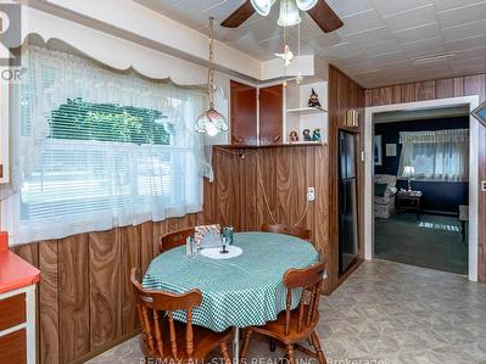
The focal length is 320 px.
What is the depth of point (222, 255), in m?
2.16
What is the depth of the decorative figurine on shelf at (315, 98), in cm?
322.9
